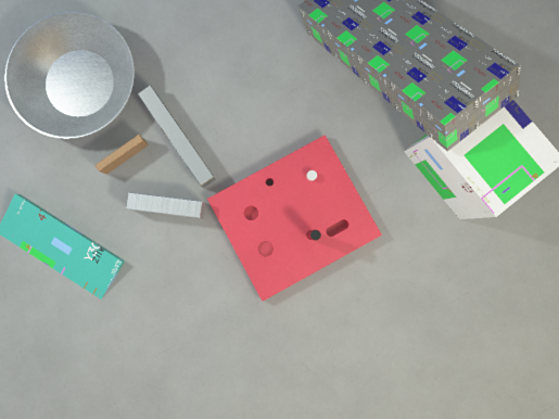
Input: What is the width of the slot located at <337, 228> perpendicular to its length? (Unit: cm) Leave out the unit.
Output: 1.1
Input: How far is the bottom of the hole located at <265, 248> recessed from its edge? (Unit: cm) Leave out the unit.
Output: 0.4
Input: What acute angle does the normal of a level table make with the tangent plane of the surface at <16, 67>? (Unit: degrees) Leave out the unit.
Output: 34
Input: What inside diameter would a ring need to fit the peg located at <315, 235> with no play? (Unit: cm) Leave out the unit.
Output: 1.1
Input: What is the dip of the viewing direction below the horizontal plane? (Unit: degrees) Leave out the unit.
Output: 87
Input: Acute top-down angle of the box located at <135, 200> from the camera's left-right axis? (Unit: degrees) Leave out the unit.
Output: 7
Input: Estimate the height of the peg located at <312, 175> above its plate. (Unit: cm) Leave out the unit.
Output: 1.0
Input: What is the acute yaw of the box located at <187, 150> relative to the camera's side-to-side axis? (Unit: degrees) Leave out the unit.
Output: 55
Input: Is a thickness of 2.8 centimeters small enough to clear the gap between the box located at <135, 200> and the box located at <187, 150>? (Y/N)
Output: N
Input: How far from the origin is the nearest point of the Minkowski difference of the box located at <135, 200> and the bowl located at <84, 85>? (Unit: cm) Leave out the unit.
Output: 7.6
